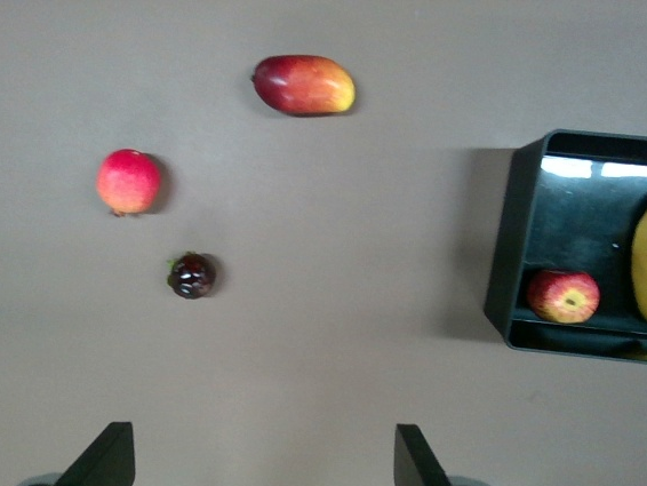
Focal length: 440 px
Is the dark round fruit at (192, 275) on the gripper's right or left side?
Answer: To center on the dark round fruit at (192, 275), the arm must translate left.
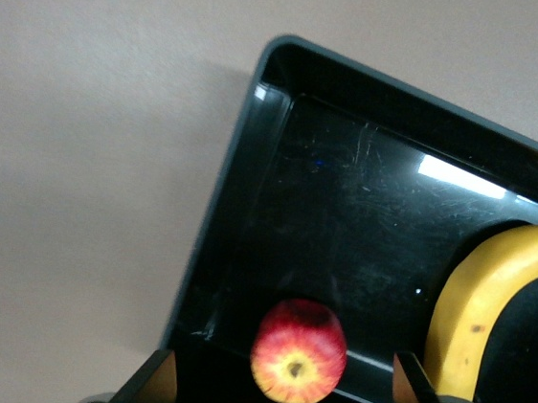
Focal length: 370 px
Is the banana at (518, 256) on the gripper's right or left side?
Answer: To center on the banana at (518, 256), the arm must translate right.
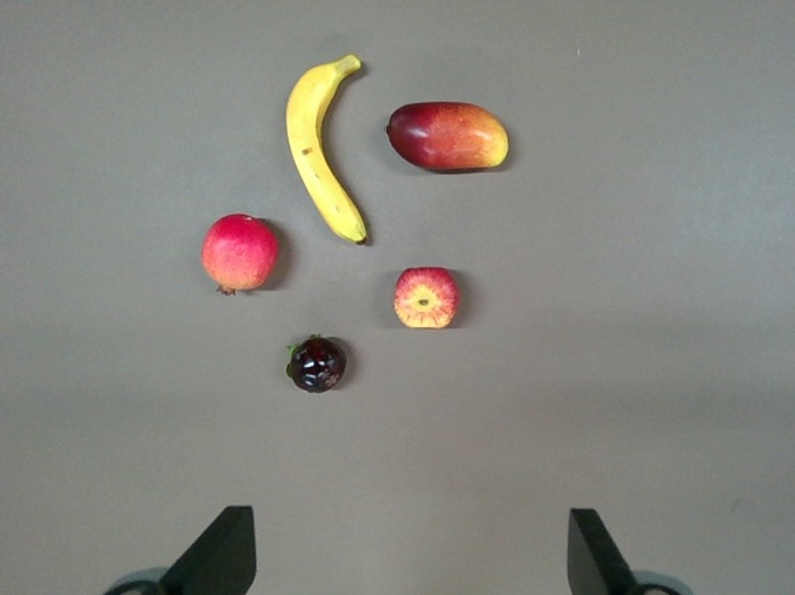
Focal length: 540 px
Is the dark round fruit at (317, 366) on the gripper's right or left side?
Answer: To center on the dark round fruit at (317, 366), the arm must translate left.
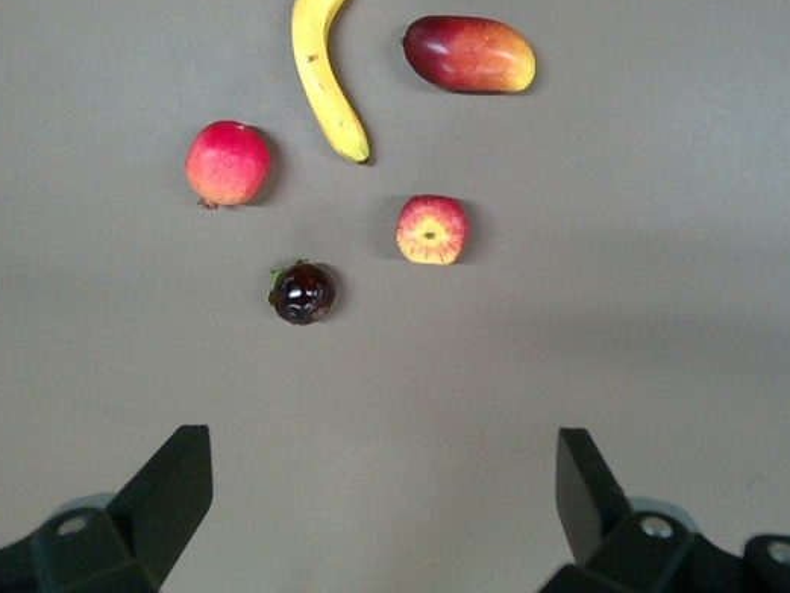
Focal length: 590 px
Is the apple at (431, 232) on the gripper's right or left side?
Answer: To center on the apple at (431, 232), the arm must translate right.
